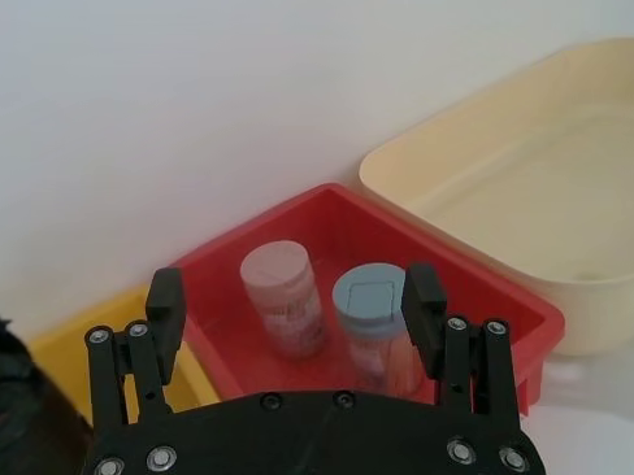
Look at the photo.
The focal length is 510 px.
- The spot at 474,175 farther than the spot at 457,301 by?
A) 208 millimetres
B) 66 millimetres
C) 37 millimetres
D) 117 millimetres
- A) 208 millimetres
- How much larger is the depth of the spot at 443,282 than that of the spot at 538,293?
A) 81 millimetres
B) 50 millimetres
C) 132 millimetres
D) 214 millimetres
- B) 50 millimetres
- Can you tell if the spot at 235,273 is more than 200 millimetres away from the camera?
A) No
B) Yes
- B) Yes
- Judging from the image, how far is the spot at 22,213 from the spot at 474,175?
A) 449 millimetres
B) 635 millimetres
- A) 449 millimetres
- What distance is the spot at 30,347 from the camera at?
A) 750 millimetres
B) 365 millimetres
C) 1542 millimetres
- B) 365 millimetres
